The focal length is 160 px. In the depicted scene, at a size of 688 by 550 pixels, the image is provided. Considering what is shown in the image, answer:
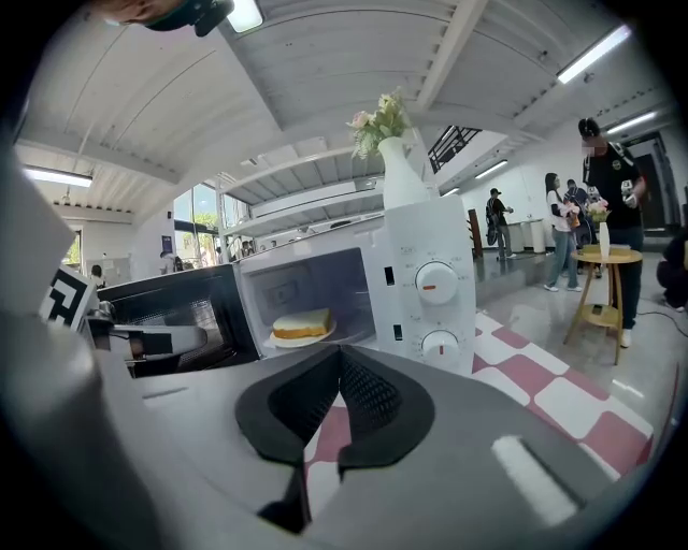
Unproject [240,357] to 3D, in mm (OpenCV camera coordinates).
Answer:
(-234, 201, 306)

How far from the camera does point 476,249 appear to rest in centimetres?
370.6

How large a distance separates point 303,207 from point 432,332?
1.34 m

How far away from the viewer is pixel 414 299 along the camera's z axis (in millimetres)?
160

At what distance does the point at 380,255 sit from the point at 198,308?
14.08 inches

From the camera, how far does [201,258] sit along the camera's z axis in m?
3.73

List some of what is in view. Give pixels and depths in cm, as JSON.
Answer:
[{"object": "white plate", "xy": [282, 342], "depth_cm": 30.8}]

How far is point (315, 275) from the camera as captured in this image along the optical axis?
55.4 centimetres

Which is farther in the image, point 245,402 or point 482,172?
point 482,172

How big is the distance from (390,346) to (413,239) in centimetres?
15.1

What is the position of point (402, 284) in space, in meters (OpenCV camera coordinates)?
(0.062, 0.016, 0.165)

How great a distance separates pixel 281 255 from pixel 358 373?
0.23m

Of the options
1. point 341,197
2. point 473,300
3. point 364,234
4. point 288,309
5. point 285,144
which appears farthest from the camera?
point 285,144

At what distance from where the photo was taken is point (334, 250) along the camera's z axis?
225mm

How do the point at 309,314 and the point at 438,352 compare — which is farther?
the point at 309,314

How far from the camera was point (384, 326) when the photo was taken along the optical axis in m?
0.21

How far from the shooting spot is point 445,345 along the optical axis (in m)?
0.14

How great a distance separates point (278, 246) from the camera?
0.27m
